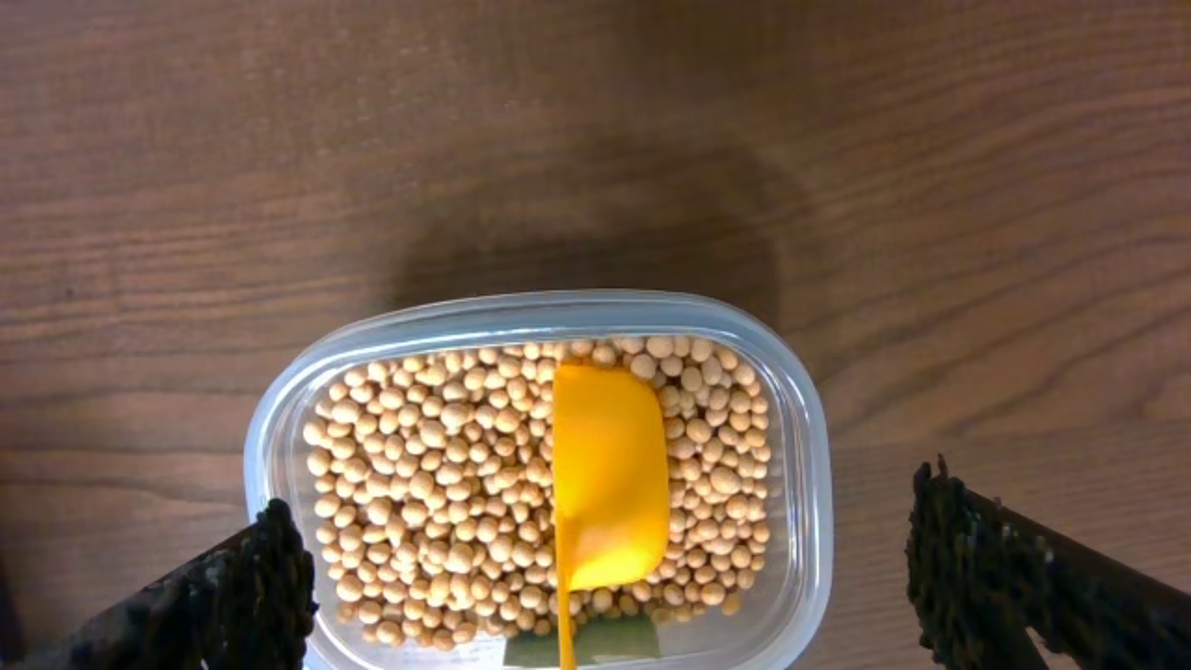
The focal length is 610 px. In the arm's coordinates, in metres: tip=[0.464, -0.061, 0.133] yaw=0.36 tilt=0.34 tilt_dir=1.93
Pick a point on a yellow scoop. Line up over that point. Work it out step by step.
Yellow scoop: pixel (609, 438)
Where the gripper would land: (590, 438)
Offset right in the image ~ 0.005 m
Offset up in the image ~ -0.001 m
Image right, in the arm's axes = (cos(yaw), sin(yaw)) = (cos(0.36), sin(0.36)) = (0.936, 0.352)
Image up, in the arm's axes = (-sin(yaw), cos(yaw)) = (-0.352, 0.936)
Move = offset right * image right + offset up * image up = 0.005 * (0.936, 0.352) + (-0.001) * (-0.352, 0.936) = (0.005, 0.001) m
Target = tip + move = (0.464, -0.061) + (0.005, 0.001) = (0.469, -0.060) m
Length of the move = sqrt(0.005**2 + 0.001**2) = 0.005 m
Lined up to begin with (within 0.02 m)? 0.005 < 0.02, so yes
